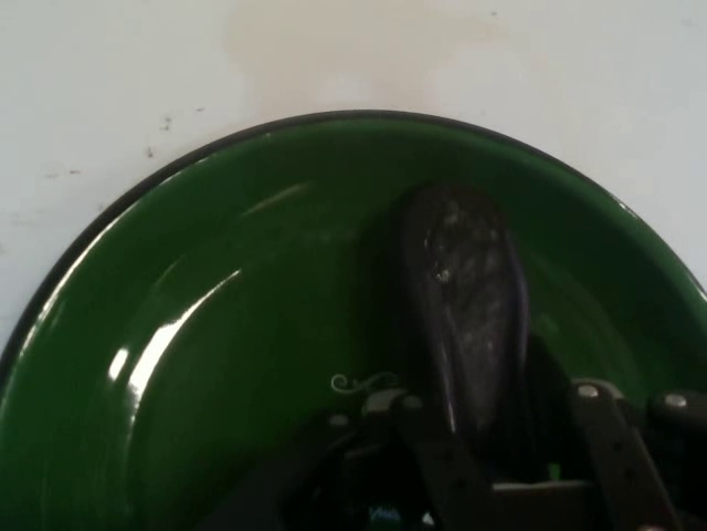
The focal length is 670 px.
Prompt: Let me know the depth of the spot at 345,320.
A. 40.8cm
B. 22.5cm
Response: B. 22.5cm

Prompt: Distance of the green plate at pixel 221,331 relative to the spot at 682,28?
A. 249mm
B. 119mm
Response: A. 249mm

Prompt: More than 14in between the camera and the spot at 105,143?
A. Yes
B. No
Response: B. No

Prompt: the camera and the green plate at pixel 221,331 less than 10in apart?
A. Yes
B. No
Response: A. Yes

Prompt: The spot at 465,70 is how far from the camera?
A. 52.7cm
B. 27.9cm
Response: B. 27.9cm

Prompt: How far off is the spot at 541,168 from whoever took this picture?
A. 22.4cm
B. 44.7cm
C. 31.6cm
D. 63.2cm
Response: A. 22.4cm

